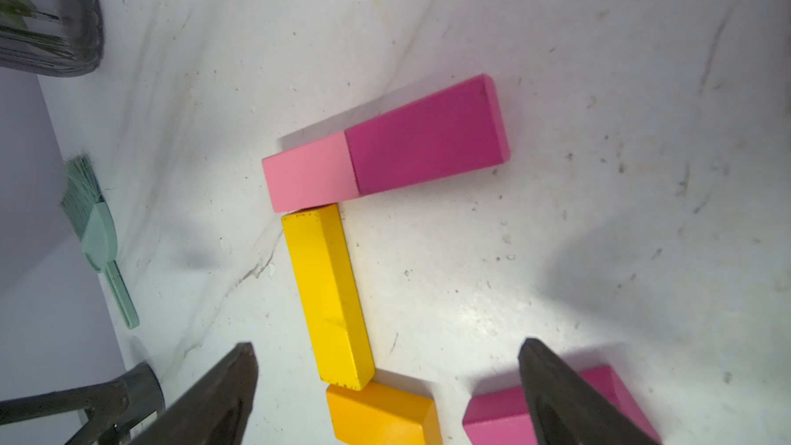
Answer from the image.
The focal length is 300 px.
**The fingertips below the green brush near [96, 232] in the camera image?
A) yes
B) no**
A)

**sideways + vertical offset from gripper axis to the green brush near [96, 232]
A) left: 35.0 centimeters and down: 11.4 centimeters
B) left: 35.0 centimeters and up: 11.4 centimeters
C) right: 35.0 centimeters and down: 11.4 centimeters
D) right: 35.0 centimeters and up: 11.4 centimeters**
A)

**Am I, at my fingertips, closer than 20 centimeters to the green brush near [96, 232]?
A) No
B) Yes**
A)

